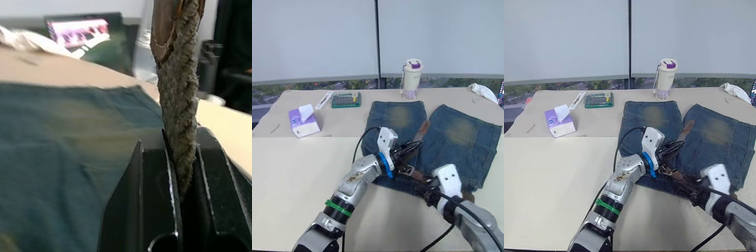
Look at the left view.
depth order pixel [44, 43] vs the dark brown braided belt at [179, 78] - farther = pixel [44, 43]
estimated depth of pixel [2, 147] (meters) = 0.31
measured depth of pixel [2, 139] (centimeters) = 32
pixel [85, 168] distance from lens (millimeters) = 313
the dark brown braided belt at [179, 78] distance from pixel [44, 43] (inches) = 25
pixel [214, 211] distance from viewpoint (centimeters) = 6
